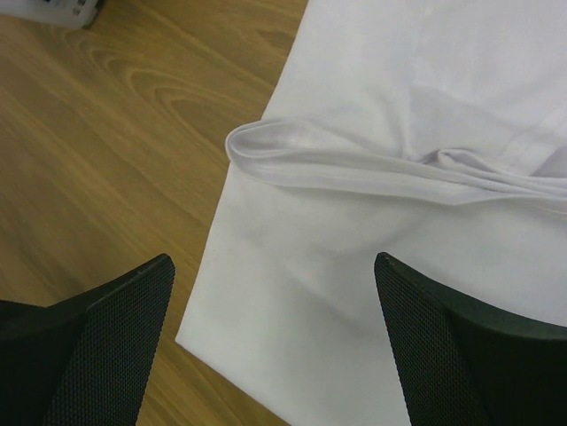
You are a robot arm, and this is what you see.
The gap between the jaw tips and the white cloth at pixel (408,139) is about ten centimetres.
